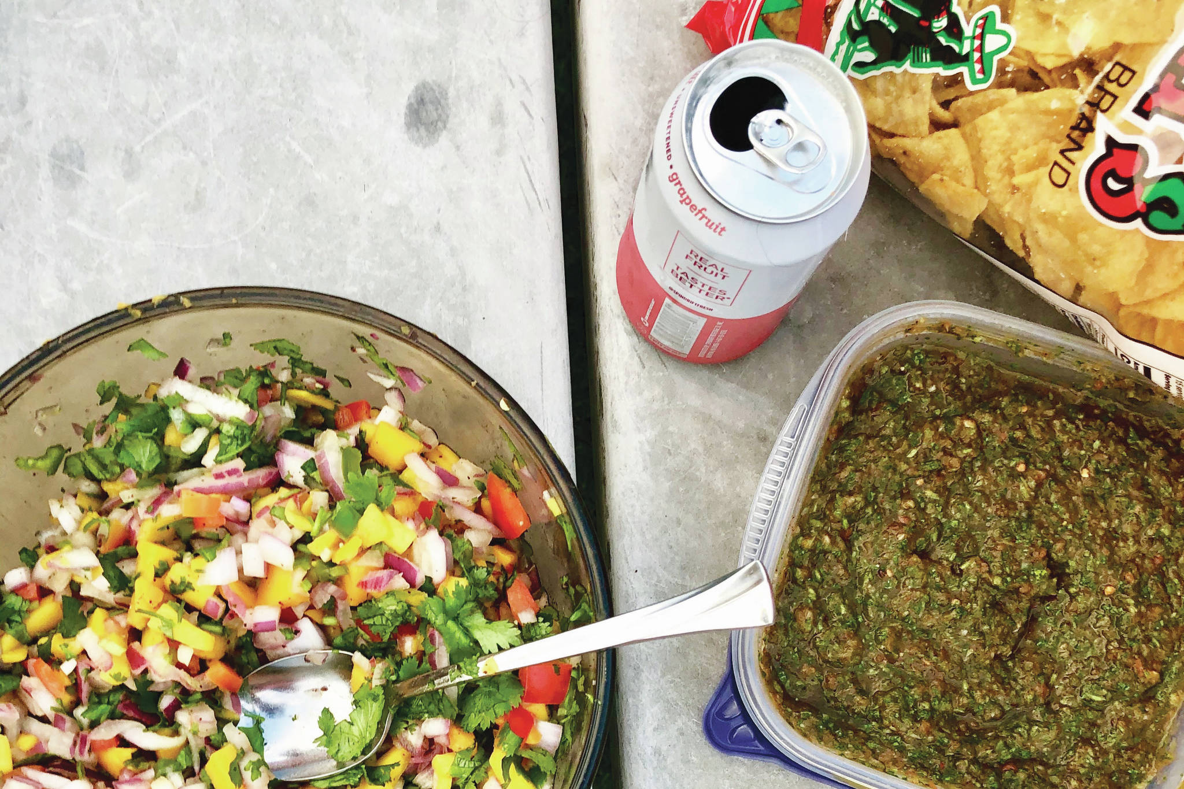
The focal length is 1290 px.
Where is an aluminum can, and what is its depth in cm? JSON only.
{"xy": [740, 197], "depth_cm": 37.9}
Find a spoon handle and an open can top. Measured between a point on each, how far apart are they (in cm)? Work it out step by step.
Spoon handle: at (630, 628), depth ≈ 38.5 cm
Open can top: at (774, 132), depth ≈ 37.6 cm
Gap in the image plane ≈ 15.3 cm
Depth gap = 38.5 − 37.6 = 0.9 cm
Distance = √(gap in the image plane² + depth gap²) = √(15.3² + 0.9²) = 15.3 cm
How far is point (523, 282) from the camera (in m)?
0.508
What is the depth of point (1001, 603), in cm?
45.8
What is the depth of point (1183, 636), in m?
0.458
